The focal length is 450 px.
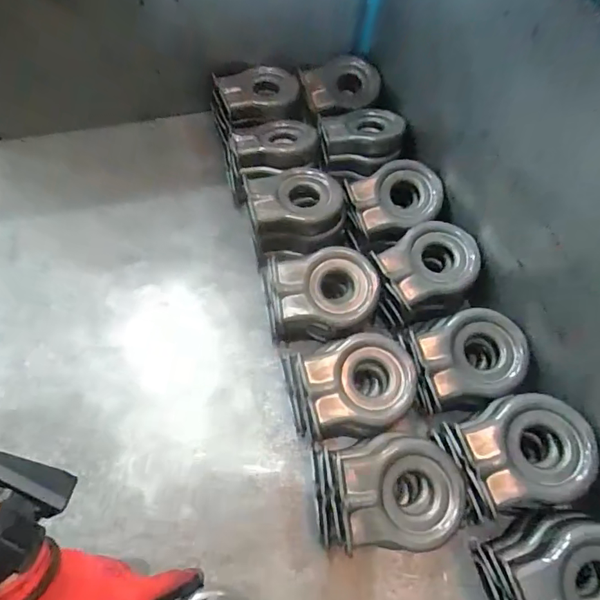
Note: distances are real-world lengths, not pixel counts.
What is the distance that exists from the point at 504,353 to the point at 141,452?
0.409 metres

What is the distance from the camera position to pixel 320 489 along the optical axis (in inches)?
17.70

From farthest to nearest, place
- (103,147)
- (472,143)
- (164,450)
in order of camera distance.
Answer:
1. (103,147)
2. (472,143)
3. (164,450)

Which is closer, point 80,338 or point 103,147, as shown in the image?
point 80,338

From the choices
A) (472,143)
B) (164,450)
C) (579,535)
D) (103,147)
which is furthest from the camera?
(103,147)

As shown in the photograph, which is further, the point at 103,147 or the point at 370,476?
the point at 103,147

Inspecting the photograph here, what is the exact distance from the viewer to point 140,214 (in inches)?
24.74

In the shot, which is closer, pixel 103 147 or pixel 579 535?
pixel 579 535

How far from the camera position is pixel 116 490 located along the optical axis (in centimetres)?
47.1

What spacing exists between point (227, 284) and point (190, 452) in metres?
0.213

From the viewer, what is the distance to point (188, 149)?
2.253ft

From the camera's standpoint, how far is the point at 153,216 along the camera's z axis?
0.630 m

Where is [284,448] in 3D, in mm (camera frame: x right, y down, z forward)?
(-17, 167, 508)

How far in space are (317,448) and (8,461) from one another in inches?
11.28

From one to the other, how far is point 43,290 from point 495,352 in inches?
21.84

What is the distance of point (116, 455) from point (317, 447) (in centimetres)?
21.9

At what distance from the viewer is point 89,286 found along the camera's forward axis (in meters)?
0.581

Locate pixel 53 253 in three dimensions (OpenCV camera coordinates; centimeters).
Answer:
(-32.6, -6.2, 59.8)

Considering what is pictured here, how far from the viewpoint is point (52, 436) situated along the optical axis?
488 millimetres

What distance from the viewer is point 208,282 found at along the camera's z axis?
0.597 metres

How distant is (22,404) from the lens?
1.648 ft

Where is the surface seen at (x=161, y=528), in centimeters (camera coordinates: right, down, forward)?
(-13.9, 23.1, 45.6)

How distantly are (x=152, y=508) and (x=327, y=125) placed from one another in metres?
0.529
